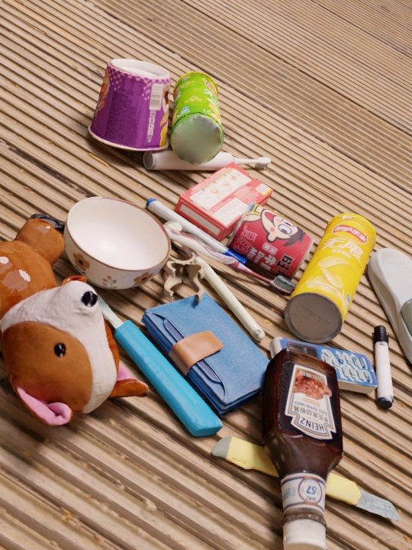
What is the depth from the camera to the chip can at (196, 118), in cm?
100.0
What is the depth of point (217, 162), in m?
0.995
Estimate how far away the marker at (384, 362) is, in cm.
83.2
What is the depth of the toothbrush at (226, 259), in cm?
83.8
